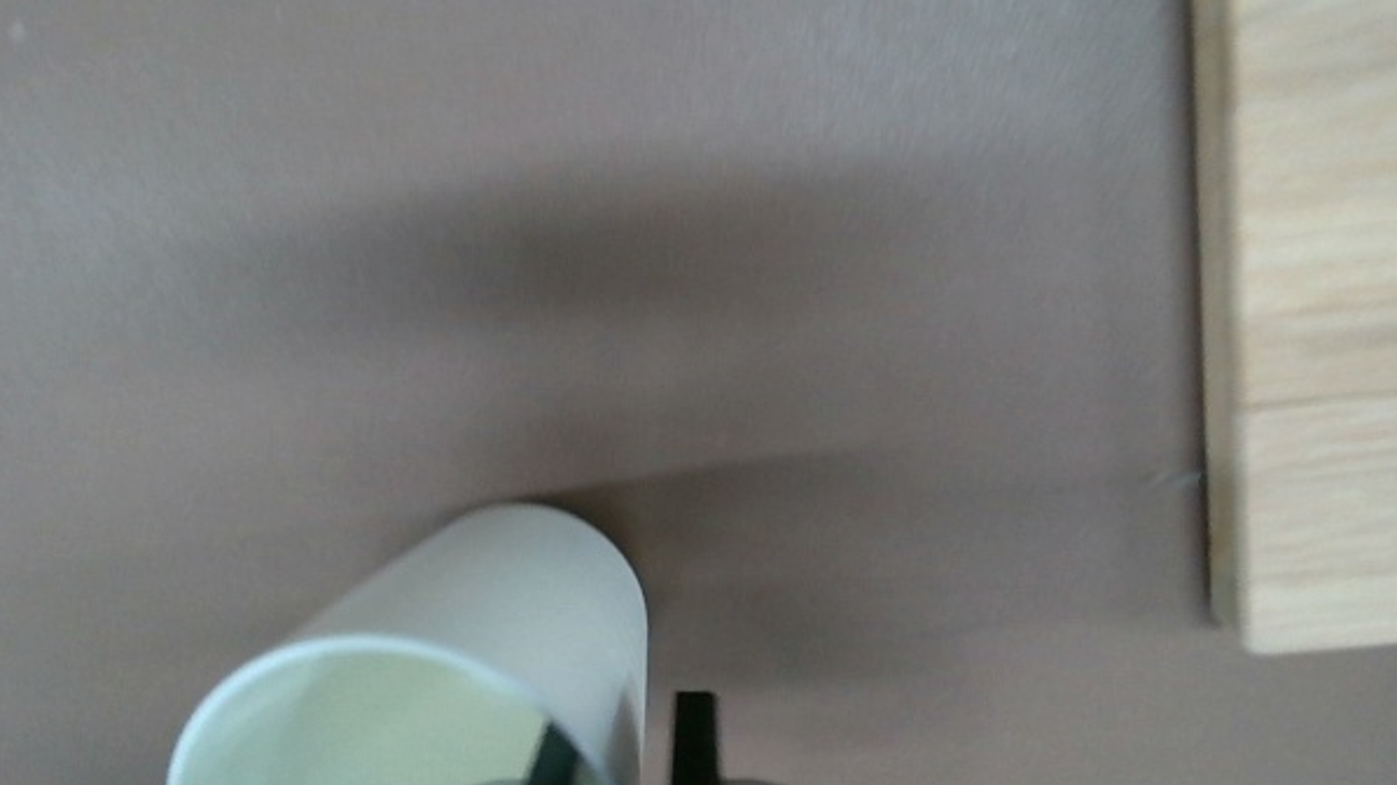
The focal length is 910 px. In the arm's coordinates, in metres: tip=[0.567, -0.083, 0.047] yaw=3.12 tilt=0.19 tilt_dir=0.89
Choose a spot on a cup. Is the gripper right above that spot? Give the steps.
Cup: at (416, 697)
Spot straight below the gripper: (637, 729)
Offset right in the image ≈ -0.050 m
Offset up in the image ≈ -0.006 m (as if seen from straight overhead; perspective puts the point's pixel above the landing spot)
Image right, in the arm's axes = (cos(yaw), sin(yaw)) = (cos(3.12), sin(3.12)) = (-1.000, 0.022)
Image up, in the arm's axes = (-sin(yaw), cos(yaw)) = (-0.022, -1.000)
Move = offset right × image right + offset up × image up = -0.050 × (-1.000, 0.022) + (-0.006) × (-0.022, -1.000) = (0.050, 0.005) m
Target = tip + move = (0.567, -0.083) + (0.050, 0.005) = (0.617, -0.078) m
Distance to move = √(0.050² + 0.005²) = 0.050 m
Lined up (within 0.02 m)? 0.050 ≥ 0.02, so no
